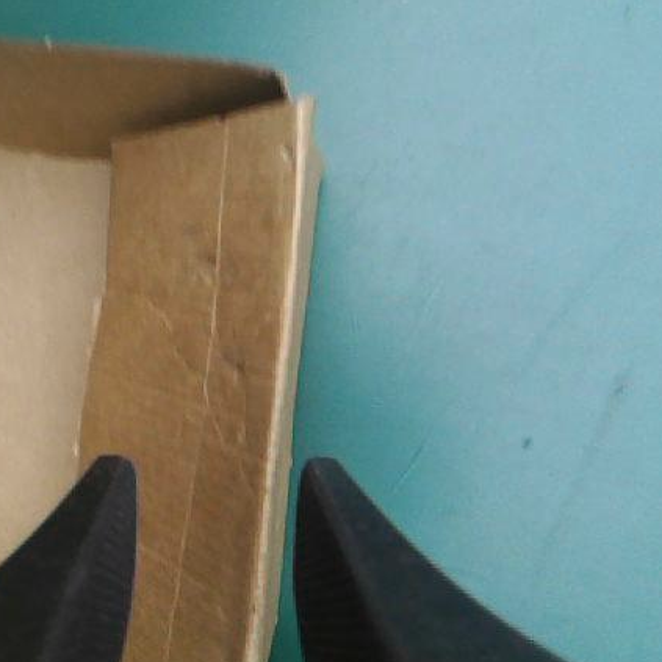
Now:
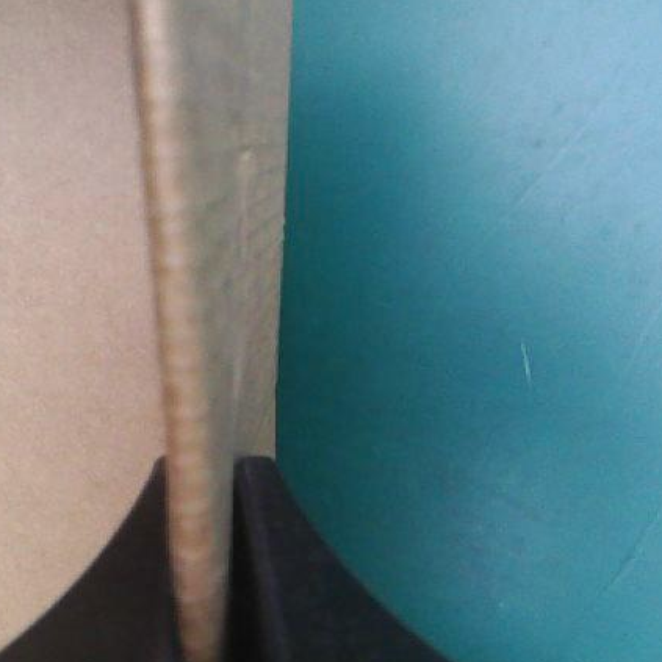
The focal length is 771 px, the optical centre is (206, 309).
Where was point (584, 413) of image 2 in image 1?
[382, 364]
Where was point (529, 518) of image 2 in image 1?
[348, 438]
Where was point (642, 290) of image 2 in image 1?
[415, 284]
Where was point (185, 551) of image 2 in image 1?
moved
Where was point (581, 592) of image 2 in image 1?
[380, 486]
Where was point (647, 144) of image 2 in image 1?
[417, 194]
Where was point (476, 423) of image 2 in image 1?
[315, 373]
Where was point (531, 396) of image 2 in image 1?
[349, 354]
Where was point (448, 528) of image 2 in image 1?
[295, 448]
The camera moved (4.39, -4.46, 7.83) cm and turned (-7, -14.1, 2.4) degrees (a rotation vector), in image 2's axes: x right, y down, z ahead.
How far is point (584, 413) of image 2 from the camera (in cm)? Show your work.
Match in image 1: (382, 364)
Lens distortion: small
Corrected for the turn = (382, 364) rotated by (7, 14.1, -2.4) degrees = (598, 258)
Disparity in y = 258 - 413 = -155 px
Pixels from centre = 258 - 309 = -51 px
Depth = (focal length × move down - pixels from centre × move ahead) / disparity = (771 × (-4.46) - (-51) × 7.83) / (-155) = (-3438.66 - (-399.33)) / (-155) = -3039.33 / (-155) = 19.6 cm
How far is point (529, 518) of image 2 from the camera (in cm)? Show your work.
Match in image 1: (348, 438)
Lens distortion: small
Corrected for the turn = (348, 438) rotated by (7, 14.1, -2.4) degrees = (559, 338)
Disparity in y = 338 - 518 = -180 px
Pixels from centre = 338 - 309 = 29 px
Depth = (focal length × move down - pixels from centre × move ahead) / disparity = (771 × (-4.46) - 29 × 7.83) / (-180) = (-3438.66 - 227.07) / (-180) = -3665.73 / (-180) = 20.4 cm
